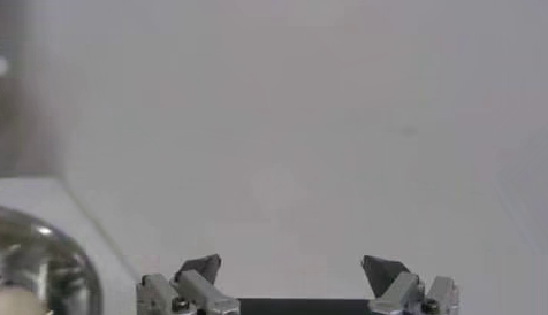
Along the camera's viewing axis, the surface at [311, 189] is 18.2 inches out.
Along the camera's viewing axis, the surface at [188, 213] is 24.1 inches out.
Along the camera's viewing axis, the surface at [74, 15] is 32.9 inches out.
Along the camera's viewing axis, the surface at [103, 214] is 30.8 inches out.
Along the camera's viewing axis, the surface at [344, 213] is 17.1 inches out.
